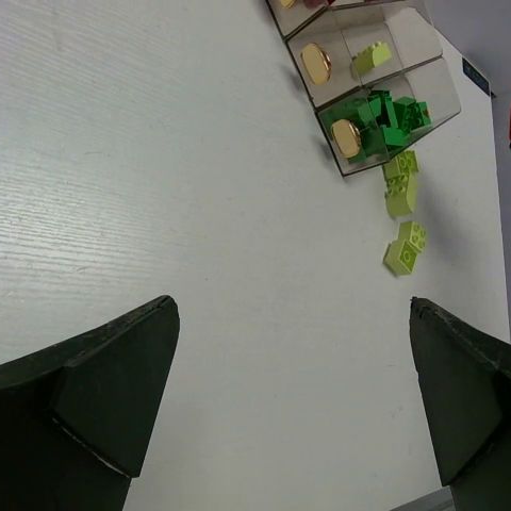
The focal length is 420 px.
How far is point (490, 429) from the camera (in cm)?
8.3
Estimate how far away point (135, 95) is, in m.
0.322
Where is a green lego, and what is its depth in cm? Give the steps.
Pixel: (401, 256)
Opposite edges: (388, 245), (412, 269)
Apparent size = √((412 − 388)² + (269 − 245)²) = 34 px
True size ≈ 4.2 cm
Distance from the camera = focal length × true size ÷ apparent size = 420 × 4.2 ÷ 34 = 51.9 cm
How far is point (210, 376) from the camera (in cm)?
33.4
